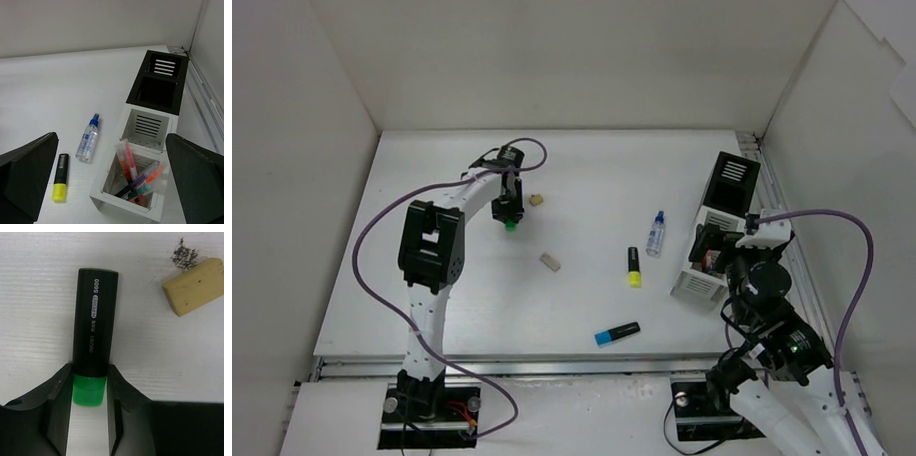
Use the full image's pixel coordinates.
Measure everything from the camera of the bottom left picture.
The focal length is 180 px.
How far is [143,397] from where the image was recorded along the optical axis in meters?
0.082

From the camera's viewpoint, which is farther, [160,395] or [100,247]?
[160,395]

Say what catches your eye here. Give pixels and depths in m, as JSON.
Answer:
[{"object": "tan eraser", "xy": [196, 286], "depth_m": 0.110}, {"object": "green-capped highlighter", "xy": [94, 325], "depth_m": 0.117}]

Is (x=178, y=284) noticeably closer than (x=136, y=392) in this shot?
No

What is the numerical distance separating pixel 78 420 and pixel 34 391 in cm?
10.3

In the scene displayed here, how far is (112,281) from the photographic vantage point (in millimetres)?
110

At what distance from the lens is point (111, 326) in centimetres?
12.3

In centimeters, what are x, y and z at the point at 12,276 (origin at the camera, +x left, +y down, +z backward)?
(6.3, -4.3, -11.0)

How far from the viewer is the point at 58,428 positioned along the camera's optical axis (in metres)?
0.085

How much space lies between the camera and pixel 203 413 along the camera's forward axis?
3.4 cm

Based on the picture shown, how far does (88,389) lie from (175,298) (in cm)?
8.7

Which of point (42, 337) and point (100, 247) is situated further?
point (42, 337)

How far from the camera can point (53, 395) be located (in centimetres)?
8.0

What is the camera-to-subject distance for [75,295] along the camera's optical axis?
11.9 centimetres

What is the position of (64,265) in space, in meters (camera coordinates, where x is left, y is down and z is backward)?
(0.029, -0.048, -0.110)

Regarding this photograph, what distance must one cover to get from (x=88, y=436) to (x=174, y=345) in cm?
12.8

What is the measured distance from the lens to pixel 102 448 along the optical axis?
198mm

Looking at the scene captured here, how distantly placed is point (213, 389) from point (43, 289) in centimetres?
16.1
